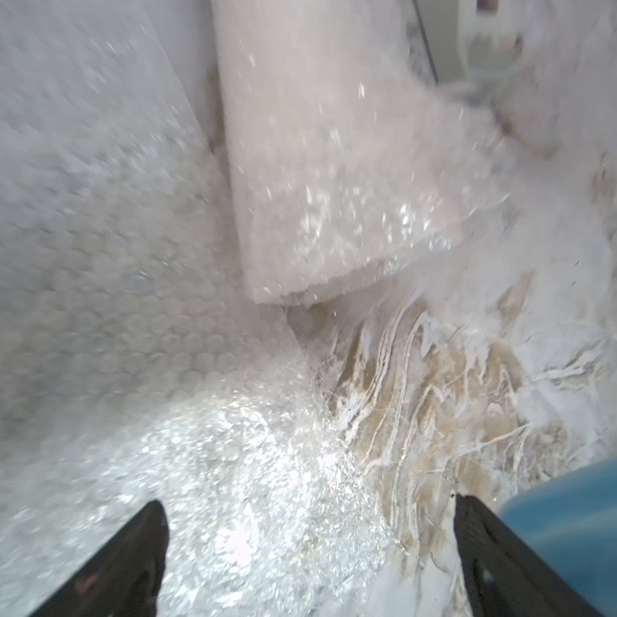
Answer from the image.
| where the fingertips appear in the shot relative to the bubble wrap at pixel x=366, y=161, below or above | below |
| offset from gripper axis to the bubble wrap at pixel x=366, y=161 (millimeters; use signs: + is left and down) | [-21, -75] |
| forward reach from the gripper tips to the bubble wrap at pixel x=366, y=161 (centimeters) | 9 |
